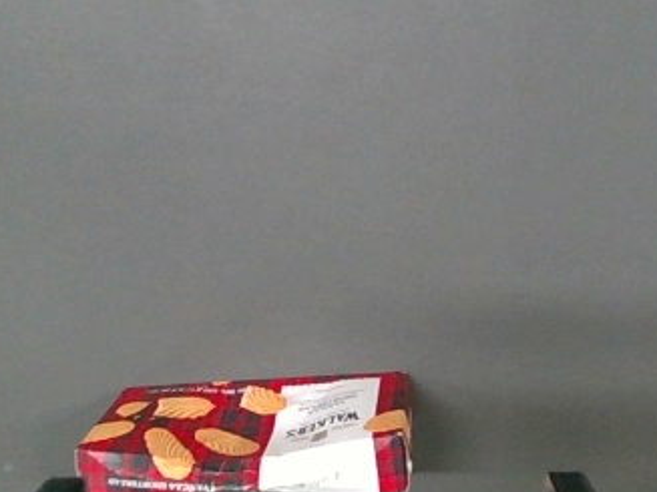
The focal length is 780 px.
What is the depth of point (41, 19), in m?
0.545
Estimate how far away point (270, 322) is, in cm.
57.3
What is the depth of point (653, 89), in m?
0.533
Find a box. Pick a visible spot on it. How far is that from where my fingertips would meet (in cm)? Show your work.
Where the fingertips would meet: at (311, 482), depth ≈ 16.3 cm
Box: at (254, 438), depth ≈ 51.0 cm
Forward = object depth - fingertip depth = 51.0 - 16.3 = 34.7 cm
Right of the fingertips ≈ -6.3 cm
Down from the fingertips ≈ 8.2 cm
Straight-line distance = sqrt(forward^2 + right^2 + down^2) = sqrt(34.7^2 + (-6.3)^2 + 8.2^2) = 36.2 cm
